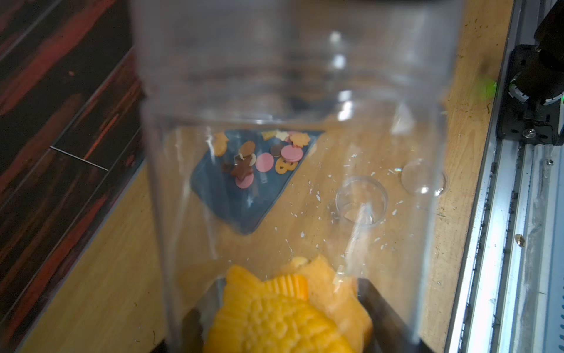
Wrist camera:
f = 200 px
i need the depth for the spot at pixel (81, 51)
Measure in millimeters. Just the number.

387

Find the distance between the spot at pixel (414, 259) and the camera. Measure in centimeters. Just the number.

31.2

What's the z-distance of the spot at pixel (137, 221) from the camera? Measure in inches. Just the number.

18.1

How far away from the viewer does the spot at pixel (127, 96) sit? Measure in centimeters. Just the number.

47.2

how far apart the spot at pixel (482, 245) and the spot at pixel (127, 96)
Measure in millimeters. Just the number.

754

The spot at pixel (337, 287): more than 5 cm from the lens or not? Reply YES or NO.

YES.

